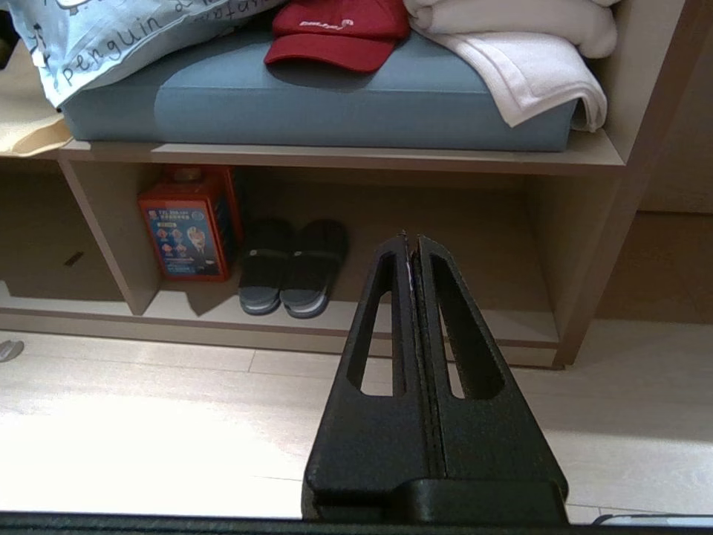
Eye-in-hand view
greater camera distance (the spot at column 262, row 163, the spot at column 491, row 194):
the spot at column 491, row 194
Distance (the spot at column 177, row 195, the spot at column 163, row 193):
0.03 metres
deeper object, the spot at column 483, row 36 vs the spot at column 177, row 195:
the spot at column 177, row 195
